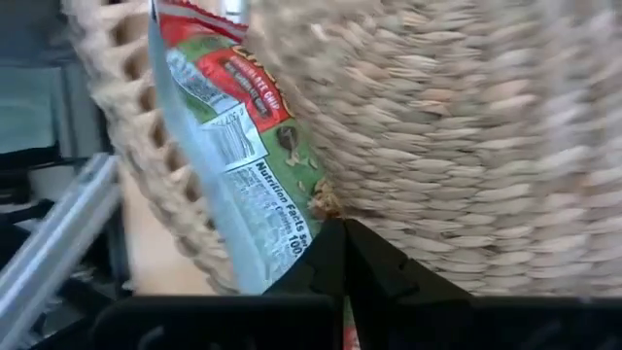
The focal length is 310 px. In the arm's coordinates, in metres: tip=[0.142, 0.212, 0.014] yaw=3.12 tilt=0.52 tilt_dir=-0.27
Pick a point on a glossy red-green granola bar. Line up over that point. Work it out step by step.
Glossy red-green granola bar: at (238, 155)
Going straight down, the gripper lands at: (351, 221)
Offset right in the picture ≈ -0.031 m
Offset up in the picture ≈ 0.026 m
Picture right, in the arm's axes = (cos(yaw), sin(yaw)) = (cos(3.12), sin(3.12)) = (-1.000, 0.022)
Picture up, in the arm's axes = (-sin(yaw), cos(yaw)) = (-0.022, -1.000)
Move = offset right × picture right + offset up × picture up = -0.031 × (-1.000, 0.022) + 0.026 × (-0.022, -1.000) = (0.030, -0.027) m
Target = tip + move = (0.142, 0.212) + (0.030, -0.027) = (0.172, 0.185) m
Distance to move = √(0.030² + (-0.027)²) = 0.040 m
Lined up already (within 0.02 m)? 0.040 ≥ 0.02, so no
